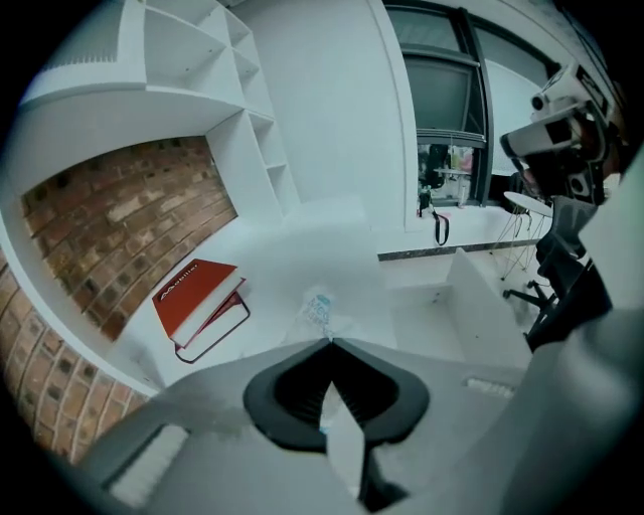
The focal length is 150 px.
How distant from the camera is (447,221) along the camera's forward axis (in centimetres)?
112.2

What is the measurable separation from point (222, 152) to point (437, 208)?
175.7 centimetres

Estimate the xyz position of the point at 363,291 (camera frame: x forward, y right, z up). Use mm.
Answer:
(261, 66, -54)

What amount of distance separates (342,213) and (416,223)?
928 mm

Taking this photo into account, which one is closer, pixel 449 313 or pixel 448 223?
pixel 449 313

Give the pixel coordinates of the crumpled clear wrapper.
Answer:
(320, 311)

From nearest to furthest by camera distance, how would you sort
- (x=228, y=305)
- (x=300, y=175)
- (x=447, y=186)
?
(x=228, y=305) → (x=300, y=175) → (x=447, y=186)

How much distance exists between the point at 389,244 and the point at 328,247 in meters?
1.111

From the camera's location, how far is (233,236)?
0.591 metres

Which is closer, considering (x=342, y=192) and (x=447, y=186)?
(x=342, y=192)

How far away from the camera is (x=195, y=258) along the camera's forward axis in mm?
438

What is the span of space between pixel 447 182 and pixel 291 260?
1.795 m

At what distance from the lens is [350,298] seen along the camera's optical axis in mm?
255

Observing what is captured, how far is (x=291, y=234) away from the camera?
0.529 meters

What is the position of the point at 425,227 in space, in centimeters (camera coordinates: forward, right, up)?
(119.9, 87.6, 29.4)

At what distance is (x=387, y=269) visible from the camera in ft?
4.508

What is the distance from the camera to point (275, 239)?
20.55 inches

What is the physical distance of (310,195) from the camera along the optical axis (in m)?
1.104
